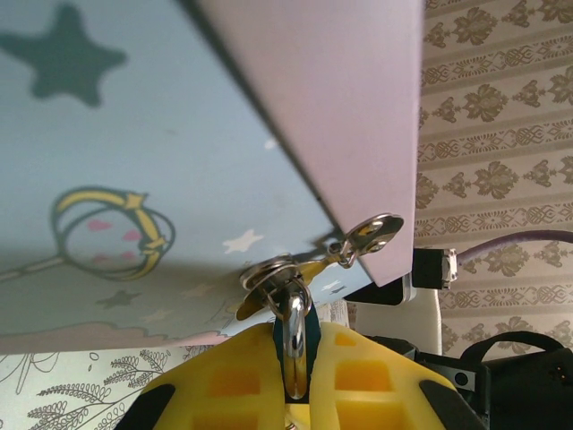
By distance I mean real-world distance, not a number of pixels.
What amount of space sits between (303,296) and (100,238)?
0.041m

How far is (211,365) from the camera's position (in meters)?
0.072

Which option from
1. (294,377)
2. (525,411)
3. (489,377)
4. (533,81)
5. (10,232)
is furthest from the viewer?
(533,81)

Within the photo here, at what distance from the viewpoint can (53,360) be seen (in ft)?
0.377

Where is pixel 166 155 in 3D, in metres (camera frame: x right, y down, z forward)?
(-0.014, -0.007, 0.040)

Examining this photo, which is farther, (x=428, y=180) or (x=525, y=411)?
(x=428, y=180)

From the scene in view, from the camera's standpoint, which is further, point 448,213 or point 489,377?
point 448,213

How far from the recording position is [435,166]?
65.3 centimetres

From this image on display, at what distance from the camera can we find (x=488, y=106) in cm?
62.6

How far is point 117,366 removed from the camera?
0.139 m

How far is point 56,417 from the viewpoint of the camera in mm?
113

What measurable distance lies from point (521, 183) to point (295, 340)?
2.254ft

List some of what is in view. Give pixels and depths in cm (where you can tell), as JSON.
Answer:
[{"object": "hasp", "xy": [269, 275], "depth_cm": 7.5}, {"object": "pale blue tin", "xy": [179, 134]}]

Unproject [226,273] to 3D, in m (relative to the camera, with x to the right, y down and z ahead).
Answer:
(-0.013, 0.012, 0.075)

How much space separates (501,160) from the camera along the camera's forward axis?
24.47 inches

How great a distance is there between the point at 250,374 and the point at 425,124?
2.219 feet

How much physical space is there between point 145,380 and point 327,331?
0.354 ft

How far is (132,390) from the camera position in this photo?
0.145m
